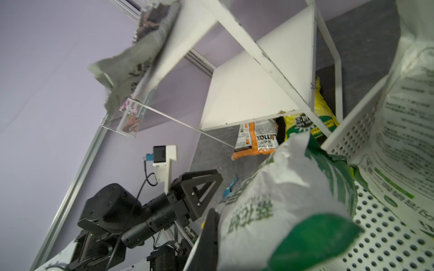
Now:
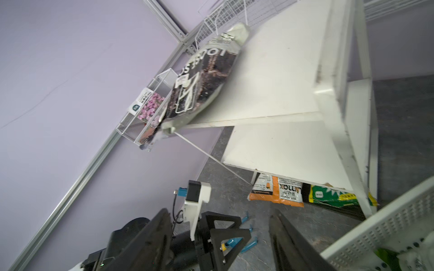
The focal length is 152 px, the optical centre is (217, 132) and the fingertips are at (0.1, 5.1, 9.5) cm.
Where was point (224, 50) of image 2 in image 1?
[158, 3]
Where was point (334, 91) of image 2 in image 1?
out of view
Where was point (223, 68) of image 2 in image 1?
[156, 19]
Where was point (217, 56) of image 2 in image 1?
[151, 10]
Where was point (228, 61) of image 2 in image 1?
[162, 12]
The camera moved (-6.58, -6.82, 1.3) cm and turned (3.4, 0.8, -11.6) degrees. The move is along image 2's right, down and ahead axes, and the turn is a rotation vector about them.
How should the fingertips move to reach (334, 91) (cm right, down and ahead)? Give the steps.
Same point in image 1: out of view, so can't triangulate
Estimated depth ~ 9.2 cm
Right of the camera ~ 7.1 cm
Down from the camera ~ -2.3 cm
From the fingertips = (right, down, depth) - fingertips = (7.1, -2.3, 9.2) - (0.1, 5.1, 9.5) = (7.0, -7.4, -0.3) cm
Between the fingers? no
